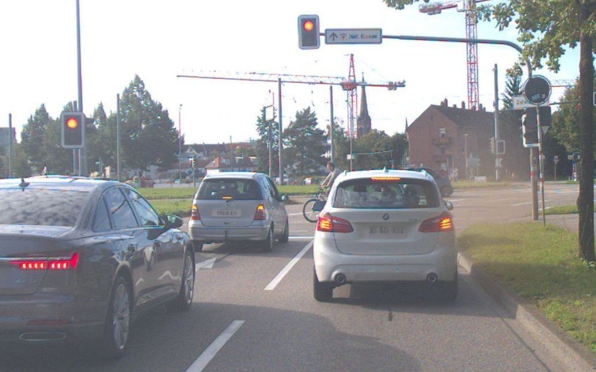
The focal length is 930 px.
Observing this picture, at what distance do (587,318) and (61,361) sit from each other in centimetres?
471

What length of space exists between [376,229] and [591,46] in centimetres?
447

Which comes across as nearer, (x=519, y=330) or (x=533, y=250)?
(x=519, y=330)

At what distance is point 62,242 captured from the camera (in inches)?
277

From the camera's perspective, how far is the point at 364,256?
10.9m

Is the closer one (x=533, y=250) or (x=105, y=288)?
(x=105, y=288)

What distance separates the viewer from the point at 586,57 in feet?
42.4

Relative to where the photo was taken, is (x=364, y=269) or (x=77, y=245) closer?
(x=77, y=245)

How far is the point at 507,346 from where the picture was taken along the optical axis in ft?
27.0

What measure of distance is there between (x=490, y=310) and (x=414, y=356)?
291cm

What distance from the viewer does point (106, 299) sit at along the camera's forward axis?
284 inches

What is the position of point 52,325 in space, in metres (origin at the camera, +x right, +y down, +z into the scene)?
(-1.76, 0.96, 6.94)

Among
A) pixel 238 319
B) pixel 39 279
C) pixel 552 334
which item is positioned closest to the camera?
pixel 39 279

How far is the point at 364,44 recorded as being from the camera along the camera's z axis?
28.5 meters

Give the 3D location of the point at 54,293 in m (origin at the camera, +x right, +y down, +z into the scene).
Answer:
(-1.76, 0.74, 6.98)

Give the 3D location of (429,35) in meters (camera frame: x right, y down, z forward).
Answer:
(4.04, -4.41, 28.34)

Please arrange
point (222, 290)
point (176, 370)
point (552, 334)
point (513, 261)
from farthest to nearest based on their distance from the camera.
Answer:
point (513, 261), point (222, 290), point (552, 334), point (176, 370)

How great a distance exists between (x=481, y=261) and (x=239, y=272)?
12.7 ft

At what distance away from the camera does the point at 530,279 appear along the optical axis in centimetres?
1124

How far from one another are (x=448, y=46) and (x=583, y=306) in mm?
19650

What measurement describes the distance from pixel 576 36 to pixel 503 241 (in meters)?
5.53

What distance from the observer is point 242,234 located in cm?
1852

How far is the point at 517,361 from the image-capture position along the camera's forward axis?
25.0ft
